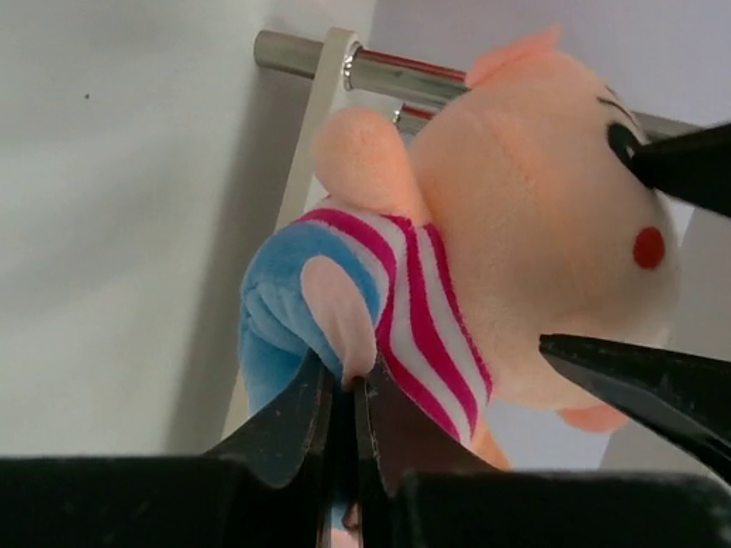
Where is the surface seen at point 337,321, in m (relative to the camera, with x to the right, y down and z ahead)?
(-0.006, 0.010, 0.115)

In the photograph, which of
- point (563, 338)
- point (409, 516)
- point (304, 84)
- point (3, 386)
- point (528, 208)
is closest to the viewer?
point (409, 516)

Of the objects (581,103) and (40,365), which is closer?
(581,103)

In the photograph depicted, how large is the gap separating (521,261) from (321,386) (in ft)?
0.244

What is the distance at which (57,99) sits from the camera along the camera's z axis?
0.735 ft

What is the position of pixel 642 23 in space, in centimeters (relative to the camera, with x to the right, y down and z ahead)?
(25.7, -23.3, 51.2)

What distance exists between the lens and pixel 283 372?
0.131m

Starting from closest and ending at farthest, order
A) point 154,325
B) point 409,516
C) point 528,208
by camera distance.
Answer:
point 409,516 < point 528,208 < point 154,325

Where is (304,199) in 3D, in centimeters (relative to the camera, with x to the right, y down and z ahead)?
(-3.9, -4.7, 35.1)

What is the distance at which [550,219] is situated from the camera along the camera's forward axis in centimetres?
15.1

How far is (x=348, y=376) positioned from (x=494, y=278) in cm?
6.1

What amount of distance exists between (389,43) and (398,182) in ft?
1.591

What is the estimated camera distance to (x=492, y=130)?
155 millimetres

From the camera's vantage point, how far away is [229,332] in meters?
0.456

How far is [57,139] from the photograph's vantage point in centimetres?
23.0

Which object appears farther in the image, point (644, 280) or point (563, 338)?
point (644, 280)

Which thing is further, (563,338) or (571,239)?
(571,239)

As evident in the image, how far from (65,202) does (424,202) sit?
0.576 ft

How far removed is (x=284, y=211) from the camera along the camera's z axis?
356 millimetres

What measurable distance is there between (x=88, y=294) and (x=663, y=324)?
0.839ft

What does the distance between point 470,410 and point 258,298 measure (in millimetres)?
68

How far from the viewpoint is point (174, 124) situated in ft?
0.996

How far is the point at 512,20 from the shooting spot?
1.780 feet
